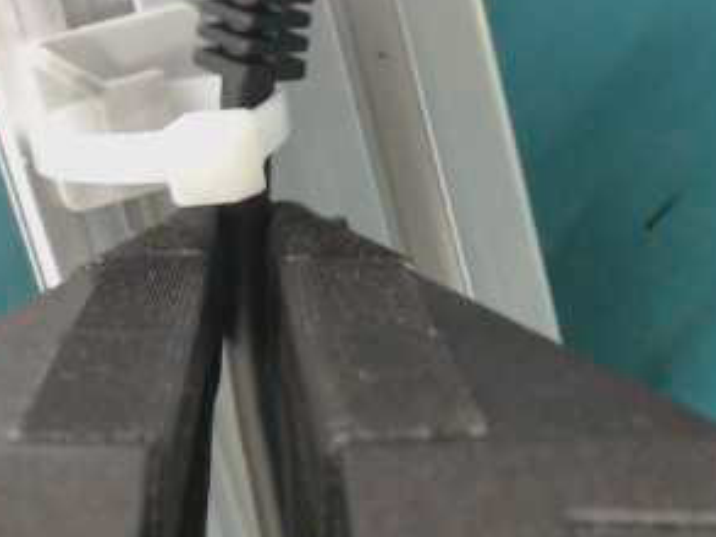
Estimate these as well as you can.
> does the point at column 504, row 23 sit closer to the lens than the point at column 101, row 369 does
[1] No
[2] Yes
1
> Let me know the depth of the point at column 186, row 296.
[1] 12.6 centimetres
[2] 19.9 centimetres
1
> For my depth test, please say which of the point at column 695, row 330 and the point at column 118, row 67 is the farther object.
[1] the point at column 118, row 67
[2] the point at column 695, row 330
2
